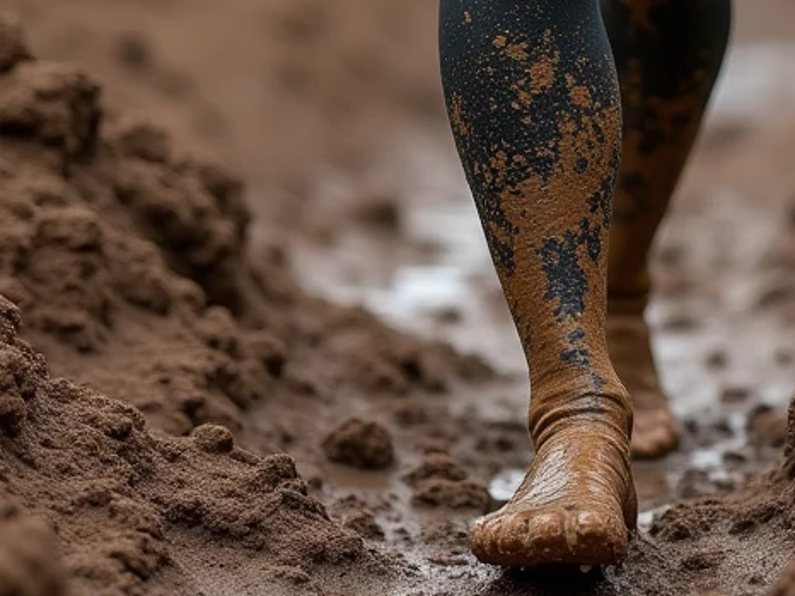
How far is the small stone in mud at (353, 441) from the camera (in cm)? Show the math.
Endpoints: (321, 445), (394, 445)
Actual size: about 8.6 cm
Size in pixels = 394 - 321 = 73 px
Focal length: about 4470 px
Depth = focal length * actual size / size in pixels = 4470 * 8.6 / 73 = 526.6 cm
